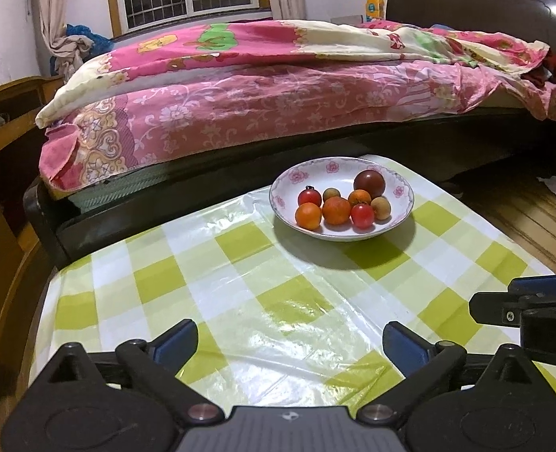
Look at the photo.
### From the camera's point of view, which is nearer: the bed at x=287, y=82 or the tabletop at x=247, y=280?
the tabletop

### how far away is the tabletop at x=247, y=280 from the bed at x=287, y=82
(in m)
roughly 0.298 m

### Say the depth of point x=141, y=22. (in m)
roughly 2.154 m

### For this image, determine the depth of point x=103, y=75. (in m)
roughly 0.339 m

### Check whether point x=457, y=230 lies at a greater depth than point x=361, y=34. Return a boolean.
false

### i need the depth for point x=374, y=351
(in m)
roughly 0.224 m

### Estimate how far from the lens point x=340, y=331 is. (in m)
roughly 0.245 m

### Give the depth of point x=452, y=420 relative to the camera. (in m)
roughly 0.046 m

